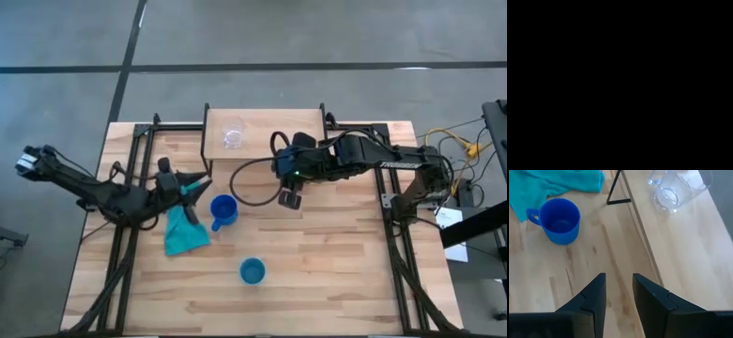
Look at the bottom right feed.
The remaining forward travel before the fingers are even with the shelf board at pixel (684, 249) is 187 mm.
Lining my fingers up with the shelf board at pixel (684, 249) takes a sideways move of 138 mm right.
